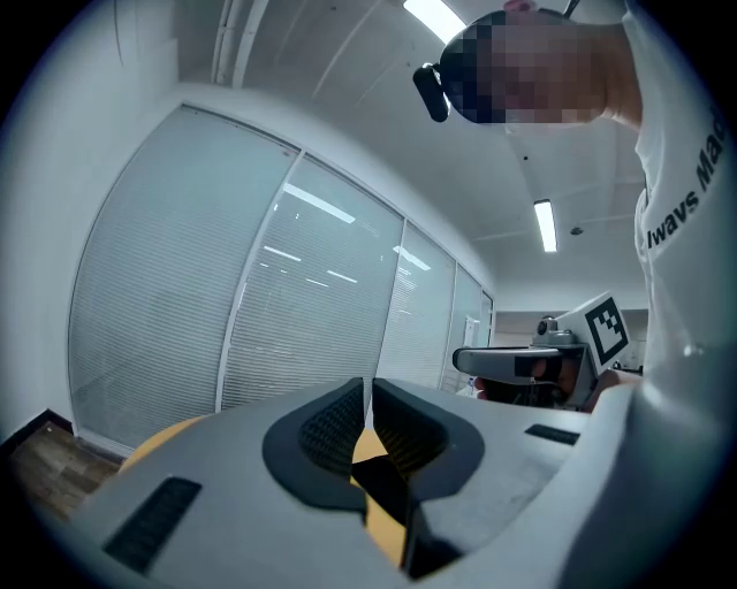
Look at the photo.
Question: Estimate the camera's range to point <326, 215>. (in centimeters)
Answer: 120.4

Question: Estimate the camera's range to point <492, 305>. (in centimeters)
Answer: 348.6

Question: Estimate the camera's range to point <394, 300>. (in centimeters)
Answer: 156.7

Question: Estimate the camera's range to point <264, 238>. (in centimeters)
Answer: 95.2

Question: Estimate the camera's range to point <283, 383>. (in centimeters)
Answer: 98.4

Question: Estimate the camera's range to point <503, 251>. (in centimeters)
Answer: 334.2

